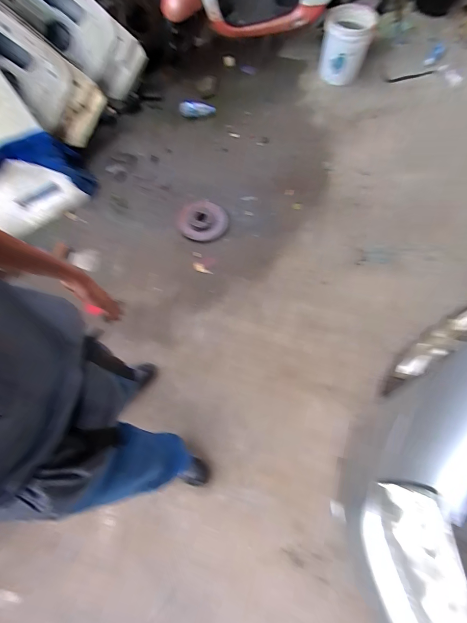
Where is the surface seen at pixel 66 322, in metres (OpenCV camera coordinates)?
(-0.246, 0.017, 0.469)

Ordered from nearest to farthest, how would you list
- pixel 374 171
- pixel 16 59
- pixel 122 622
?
pixel 122 622, pixel 16 59, pixel 374 171

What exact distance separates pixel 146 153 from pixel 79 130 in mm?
374

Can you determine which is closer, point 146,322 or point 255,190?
point 146,322

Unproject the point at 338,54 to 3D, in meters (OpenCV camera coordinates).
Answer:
(0.667, -1.635, 2.027)

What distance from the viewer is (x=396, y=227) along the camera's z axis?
5.774ft

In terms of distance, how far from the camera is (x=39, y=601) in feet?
3.894

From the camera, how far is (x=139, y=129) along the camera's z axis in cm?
200.0

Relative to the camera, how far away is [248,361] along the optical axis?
4.897 feet

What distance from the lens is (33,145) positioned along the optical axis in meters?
1.598

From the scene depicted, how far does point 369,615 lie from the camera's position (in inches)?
44.84

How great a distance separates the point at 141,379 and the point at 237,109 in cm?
175.7

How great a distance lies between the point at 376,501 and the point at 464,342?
1.974 feet

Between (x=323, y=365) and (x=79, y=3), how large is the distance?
220.6 centimetres

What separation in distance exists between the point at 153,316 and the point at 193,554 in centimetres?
99.4

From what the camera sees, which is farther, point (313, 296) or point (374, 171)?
point (374, 171)

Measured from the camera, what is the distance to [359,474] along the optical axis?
4.163ft

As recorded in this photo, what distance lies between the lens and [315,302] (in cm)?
157.2

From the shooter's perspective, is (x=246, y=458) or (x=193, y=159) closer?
(x=246, y=458)

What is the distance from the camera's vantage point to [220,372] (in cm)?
146.4

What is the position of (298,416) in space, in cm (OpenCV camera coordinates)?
(28.7, 46.5, 140.5)

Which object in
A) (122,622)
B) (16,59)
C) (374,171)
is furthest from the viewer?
(374,171)

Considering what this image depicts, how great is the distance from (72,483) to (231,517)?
40.31 inches
